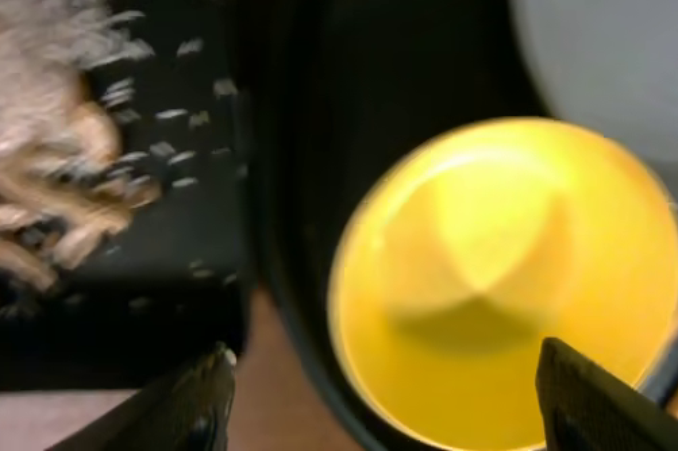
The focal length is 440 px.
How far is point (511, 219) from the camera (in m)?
0.186
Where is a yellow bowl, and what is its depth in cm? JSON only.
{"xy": [509, 282], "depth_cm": 19.2}
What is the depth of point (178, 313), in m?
0.186
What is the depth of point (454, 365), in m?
0.188
